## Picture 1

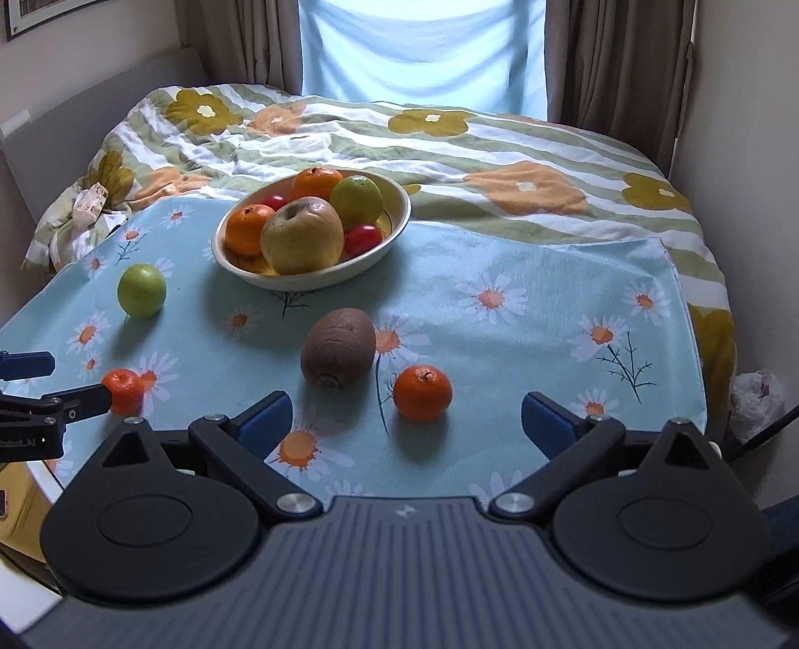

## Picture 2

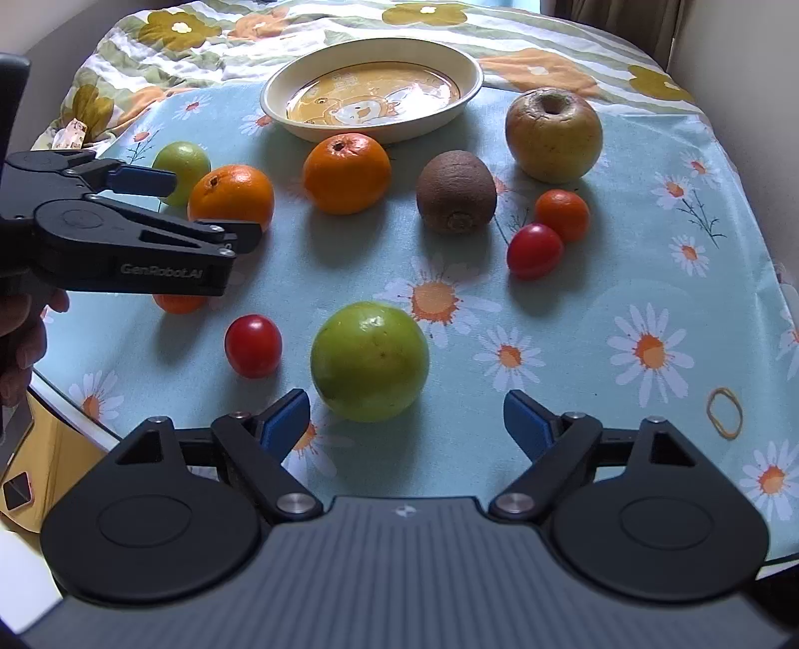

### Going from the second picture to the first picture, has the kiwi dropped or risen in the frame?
Dropped.

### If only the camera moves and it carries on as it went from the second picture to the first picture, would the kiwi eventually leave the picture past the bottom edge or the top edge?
The bottom edge.

